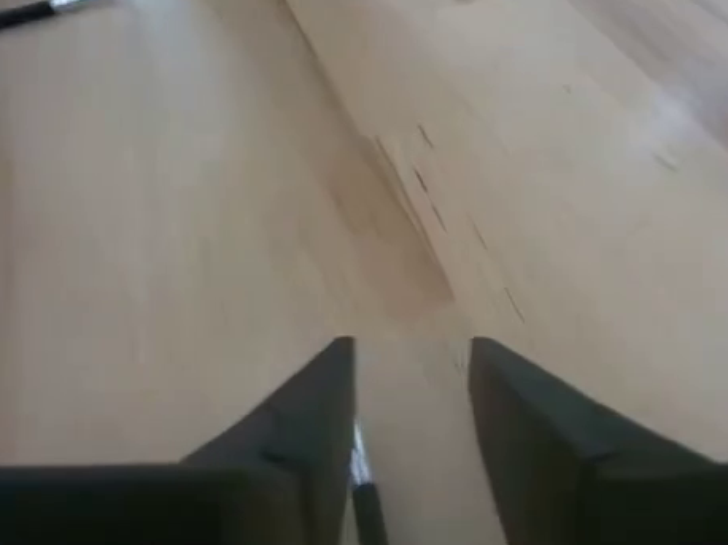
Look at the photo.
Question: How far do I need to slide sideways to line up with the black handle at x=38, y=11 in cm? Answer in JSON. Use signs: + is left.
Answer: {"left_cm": 17.2}

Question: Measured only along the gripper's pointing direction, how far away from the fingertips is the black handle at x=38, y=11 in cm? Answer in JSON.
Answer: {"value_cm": 18.2}

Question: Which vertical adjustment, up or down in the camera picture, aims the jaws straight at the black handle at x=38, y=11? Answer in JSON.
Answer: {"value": "up"}

